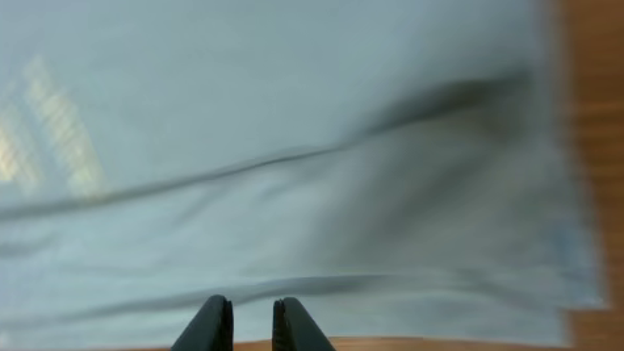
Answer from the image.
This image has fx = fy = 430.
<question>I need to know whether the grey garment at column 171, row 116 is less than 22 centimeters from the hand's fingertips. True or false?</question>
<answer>true</answer>
